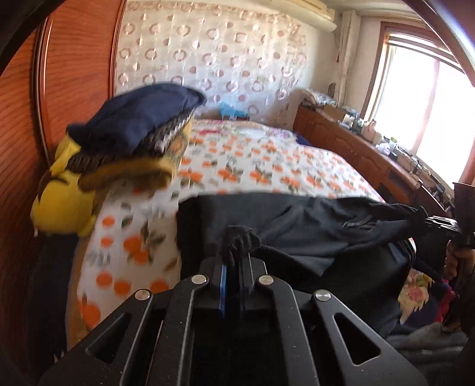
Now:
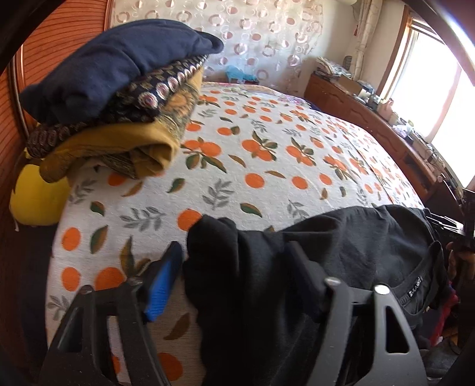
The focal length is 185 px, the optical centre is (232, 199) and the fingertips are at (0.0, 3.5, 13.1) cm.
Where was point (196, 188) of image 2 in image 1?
[186, 197]
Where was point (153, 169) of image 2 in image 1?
[161, 185]
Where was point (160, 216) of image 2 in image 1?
[164, 211]
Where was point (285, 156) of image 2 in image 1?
[247, 179]
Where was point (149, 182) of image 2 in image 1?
[158, 193]
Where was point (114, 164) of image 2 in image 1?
[136, 182]
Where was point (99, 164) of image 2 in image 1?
[126, 181]
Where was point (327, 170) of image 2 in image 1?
[280, 186]
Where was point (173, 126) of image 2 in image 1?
[173, 160]
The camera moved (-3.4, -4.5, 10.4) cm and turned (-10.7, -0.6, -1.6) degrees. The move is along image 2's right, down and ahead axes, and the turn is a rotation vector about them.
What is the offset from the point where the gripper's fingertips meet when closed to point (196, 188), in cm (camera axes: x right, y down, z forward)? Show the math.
Match in image 1: (186, 197)
Lens distortion: small
With the camera's turn undone = (186, 197) rotated by (10.7, 0.6, 1.6) degrees = (188, 161)
Parallax in y = 161 - 188 = -27 px
Pixels from centre = 161 - 199 = -38 px
Depth = (focal length * move down - pixels from centre * move ahead) / parallax = (185 * (-4.5) - (-38) * 10.4) / (-27) = (-832.5 - (-395.2)) / (-27) = -437.3 / (-27) = 16.2 cm
Right of the camera ≈ -3.3 cm
Down from the camera ≈ -1.0 cm
Offset = (right, down, depth) - fingertips = (-3.3, -1.0, 16.2) - (0.0, 3.5, 13.1) = (-3.3, -4.5, 3.1) cm
Between the fingers? no
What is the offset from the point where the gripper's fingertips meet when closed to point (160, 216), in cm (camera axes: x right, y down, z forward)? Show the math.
Match in image 1: (164, 211)
Lens distortion: small
With the camera's turn undone = (164, 211) rotated by (10.7, 0.6, 1.6) degrees = (166, 174)
Parallax in y = 174 - 216 = -42 px
Pixels from centre = 174 - 199 = -25 px
Depth = (focal length * move down - pixels from centre * move ahead) / parallax = (185 * (-4.5) - (-25) * 10.4) / (-42) = (-832.5 - (-260)) / (-42) = -572.5 / (-42) = 13.6 cm
Right of the camera ≈ -5.7 cm
Down from the camera ≈ 1.3 cm
Offset = (right, down, depth) - fingertips = (-5.7, 1.3, 13.6) - (0.0, 3.5, 13.1) = (-5.7, -2.2, 0.5) cm
Between the fingers? no
